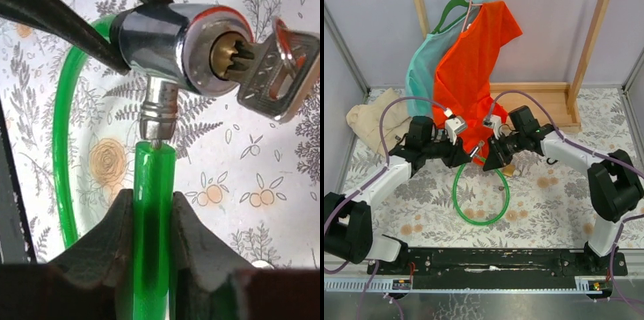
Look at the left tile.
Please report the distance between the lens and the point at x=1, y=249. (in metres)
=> Maybe 0.390 metres.
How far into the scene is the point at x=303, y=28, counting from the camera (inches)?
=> Maybe 9.2 inches.
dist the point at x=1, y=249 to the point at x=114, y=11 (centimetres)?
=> Just about 26.2 centimetres.
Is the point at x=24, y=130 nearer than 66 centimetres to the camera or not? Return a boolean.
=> True
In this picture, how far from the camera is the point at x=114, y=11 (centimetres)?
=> Roughly 31.4 centimetres from the viewpoint.
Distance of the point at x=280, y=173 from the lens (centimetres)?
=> About 24.2 centimetres from the camera.
